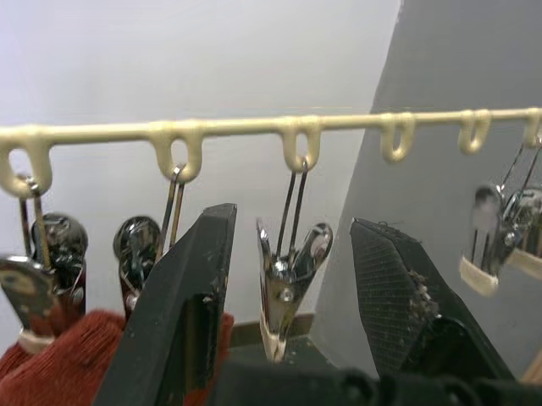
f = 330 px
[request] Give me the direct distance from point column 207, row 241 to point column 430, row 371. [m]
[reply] 0.054
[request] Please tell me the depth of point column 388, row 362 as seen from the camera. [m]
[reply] 0.073
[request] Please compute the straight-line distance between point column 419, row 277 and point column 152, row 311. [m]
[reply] 0.055
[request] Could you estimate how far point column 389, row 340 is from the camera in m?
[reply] 0.074
